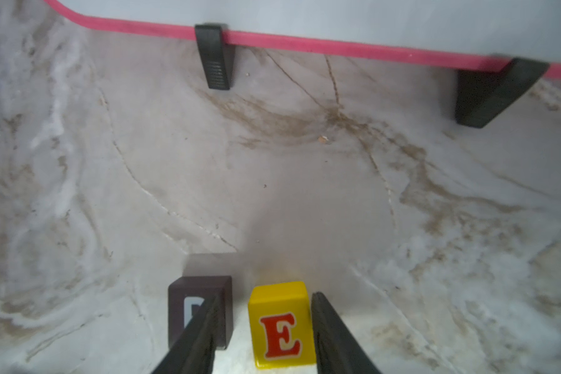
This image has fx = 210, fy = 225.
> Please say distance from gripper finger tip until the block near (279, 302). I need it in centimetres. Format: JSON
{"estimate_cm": 0.6}
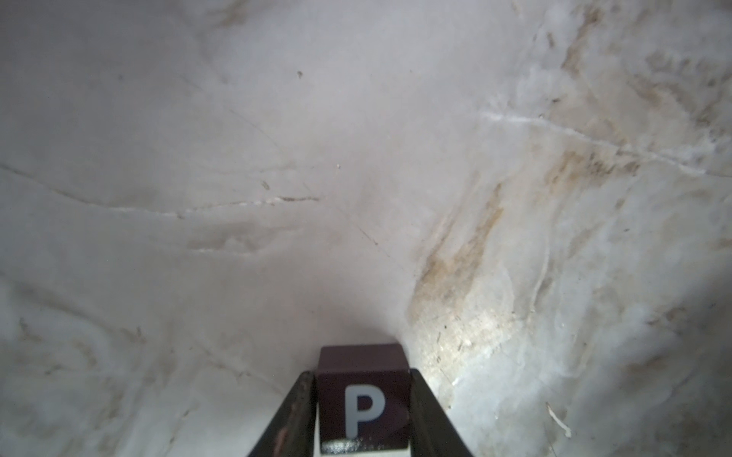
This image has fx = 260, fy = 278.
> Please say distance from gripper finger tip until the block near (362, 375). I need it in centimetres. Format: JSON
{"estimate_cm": 1.7}
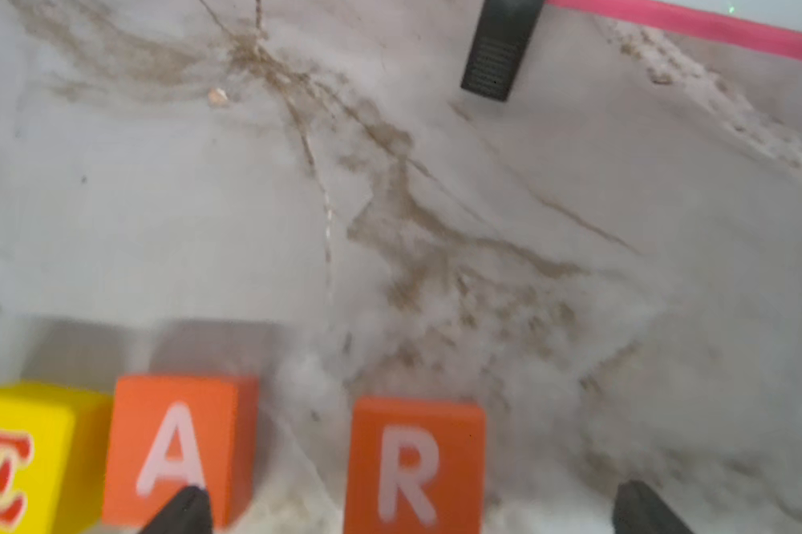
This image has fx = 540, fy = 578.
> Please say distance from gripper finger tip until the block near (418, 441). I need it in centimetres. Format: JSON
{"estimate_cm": 2.4}
